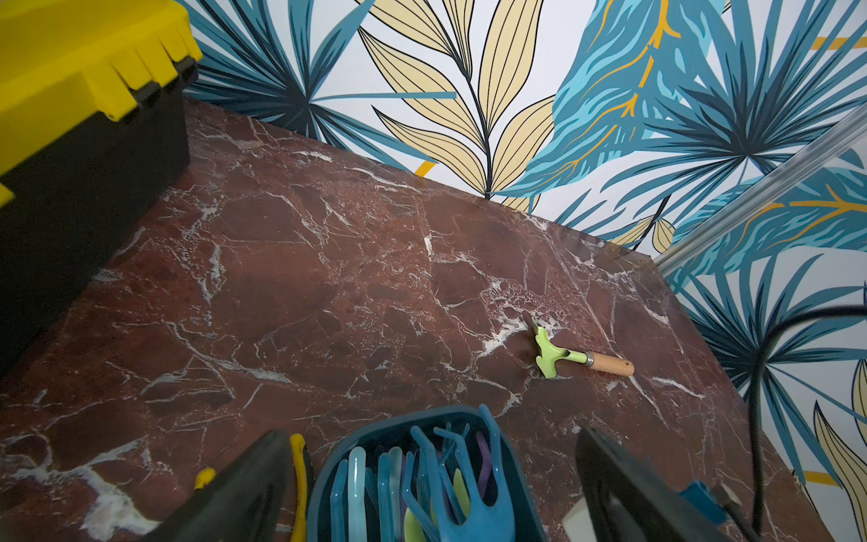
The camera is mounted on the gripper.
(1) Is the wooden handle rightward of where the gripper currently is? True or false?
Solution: True
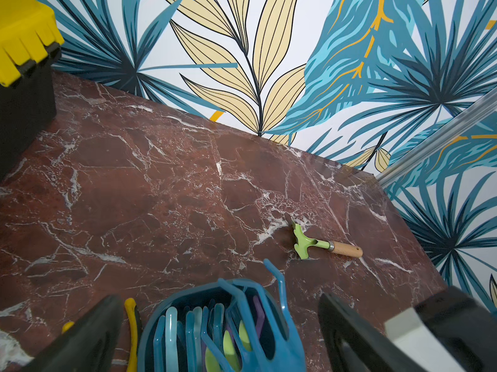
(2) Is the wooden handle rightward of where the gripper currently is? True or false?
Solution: True
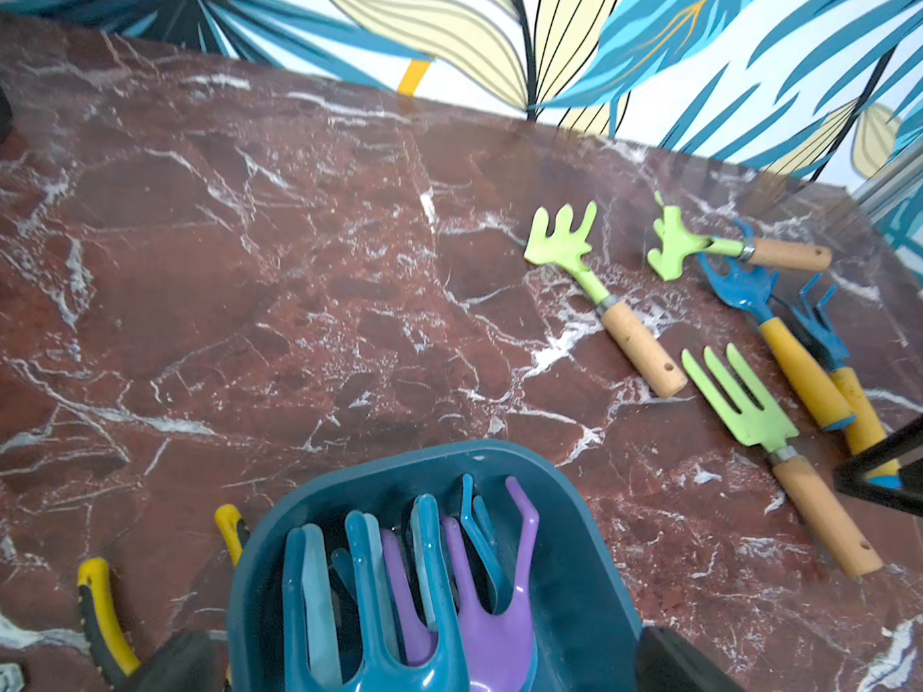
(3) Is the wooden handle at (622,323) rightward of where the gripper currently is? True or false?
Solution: True
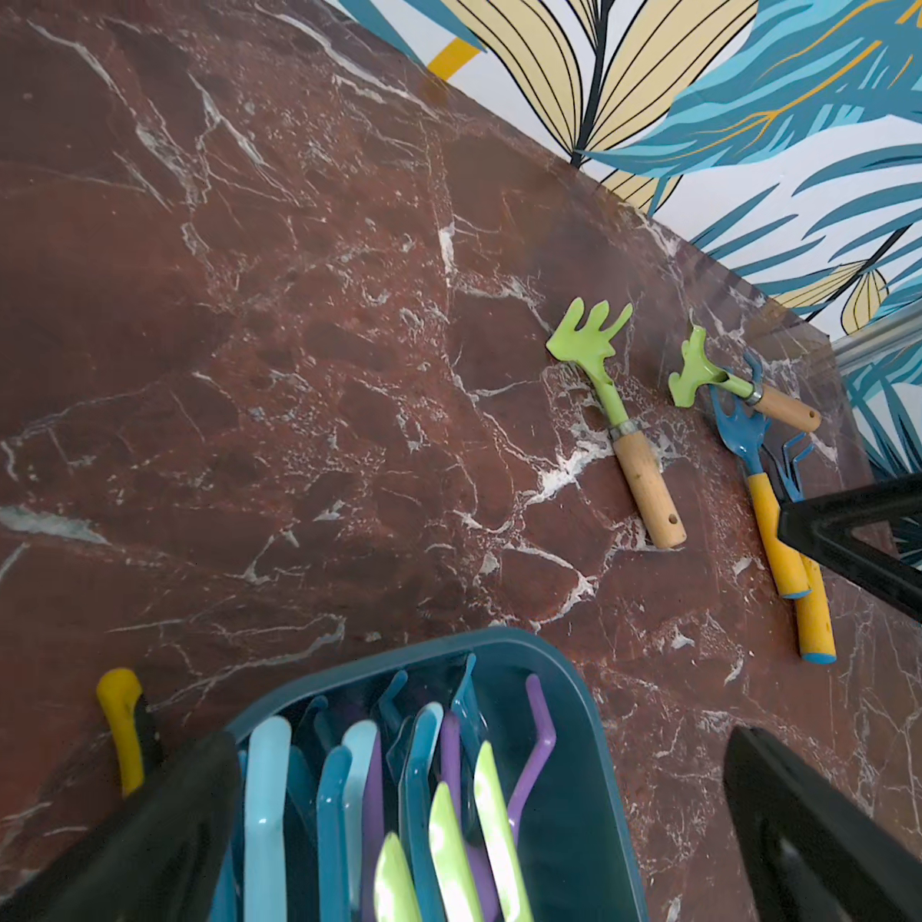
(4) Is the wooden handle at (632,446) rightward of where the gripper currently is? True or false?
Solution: True
